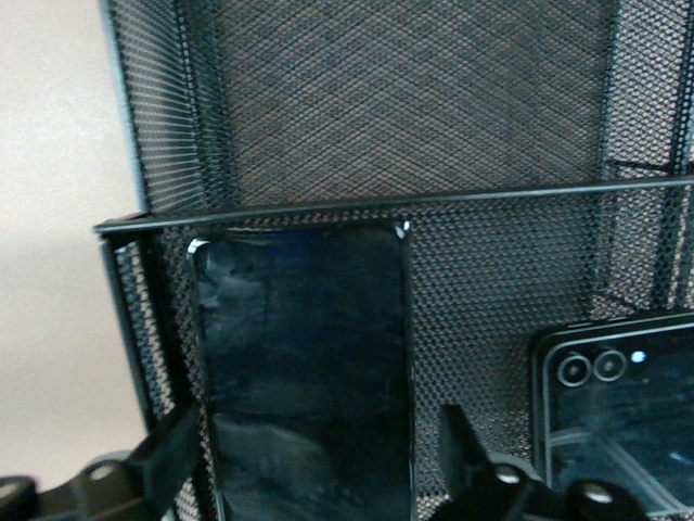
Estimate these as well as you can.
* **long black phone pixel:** (304, 358)
